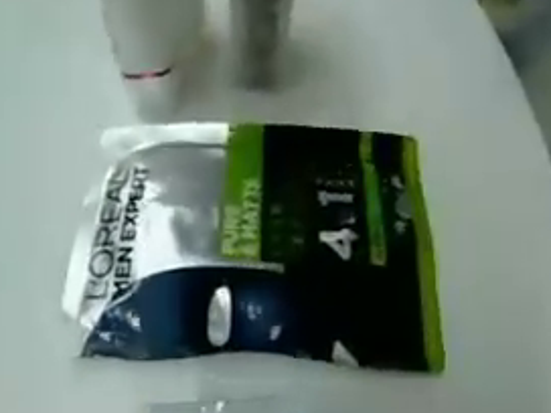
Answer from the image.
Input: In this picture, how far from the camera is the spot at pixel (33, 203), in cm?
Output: about 18.5 cm
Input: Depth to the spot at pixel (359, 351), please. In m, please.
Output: about 0.159 m
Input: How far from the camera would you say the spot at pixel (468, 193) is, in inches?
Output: about 8.2 in
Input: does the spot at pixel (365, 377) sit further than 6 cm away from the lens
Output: yes
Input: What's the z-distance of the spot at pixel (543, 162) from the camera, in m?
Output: about 0.227 m
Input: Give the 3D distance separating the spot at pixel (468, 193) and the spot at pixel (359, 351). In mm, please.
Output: about 105 mm
